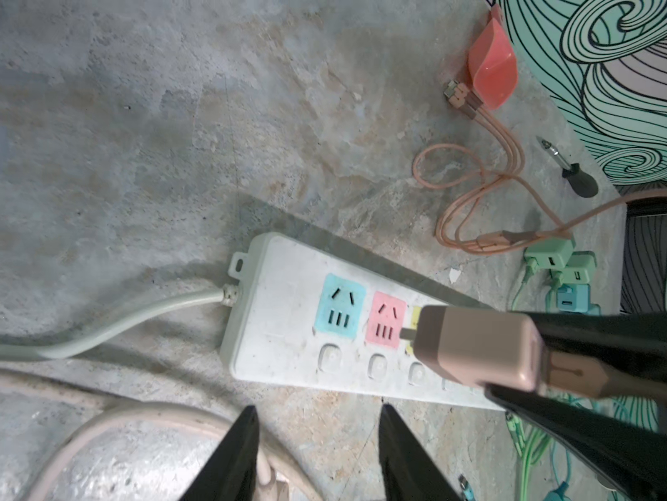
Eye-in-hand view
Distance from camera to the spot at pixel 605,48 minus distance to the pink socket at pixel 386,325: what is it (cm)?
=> The spot at pixel 605,48 sits 20.6 centimeters further back.
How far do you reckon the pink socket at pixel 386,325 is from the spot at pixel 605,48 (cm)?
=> Roughly 49.7 centimeters.
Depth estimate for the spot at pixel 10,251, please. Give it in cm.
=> Looks like 11.8 centimeters.
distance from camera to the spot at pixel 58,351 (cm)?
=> 11.8 centimeters, roughly.
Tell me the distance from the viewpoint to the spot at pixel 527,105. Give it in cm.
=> About 40.5 centimeters.
